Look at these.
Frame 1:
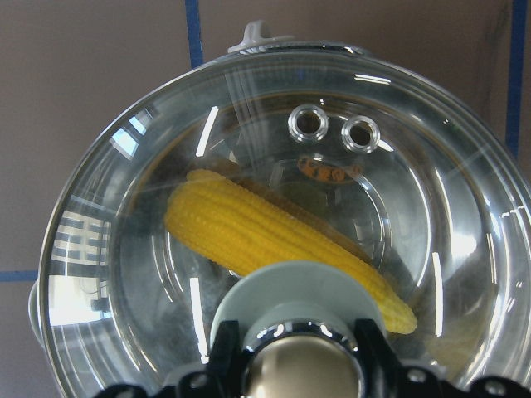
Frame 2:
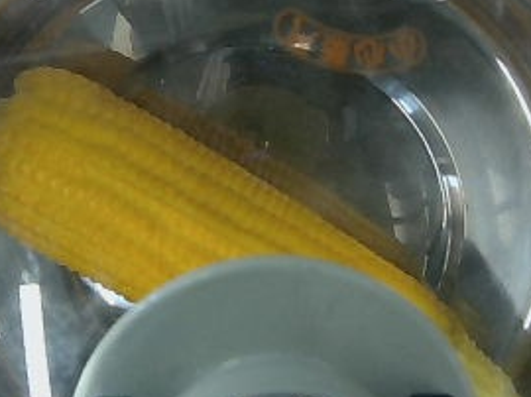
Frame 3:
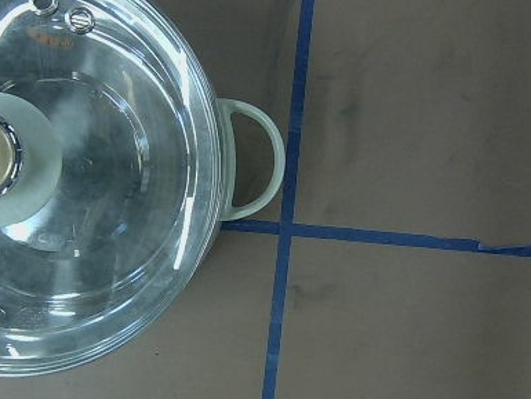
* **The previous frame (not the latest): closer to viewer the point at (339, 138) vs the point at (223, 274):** the point at (223, 274)
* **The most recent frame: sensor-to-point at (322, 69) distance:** 0.501 m
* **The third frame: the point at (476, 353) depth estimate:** 0.516 m
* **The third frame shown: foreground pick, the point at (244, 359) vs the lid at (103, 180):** the lid at (103, 180)
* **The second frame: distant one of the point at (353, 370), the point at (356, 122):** the point at (356, 122)
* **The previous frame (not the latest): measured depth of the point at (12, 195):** 0.244 m
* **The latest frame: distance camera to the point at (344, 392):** 0.511 m
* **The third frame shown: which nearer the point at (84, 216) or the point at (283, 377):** the point at (84, 216)
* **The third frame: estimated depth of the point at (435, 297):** 0.512 m
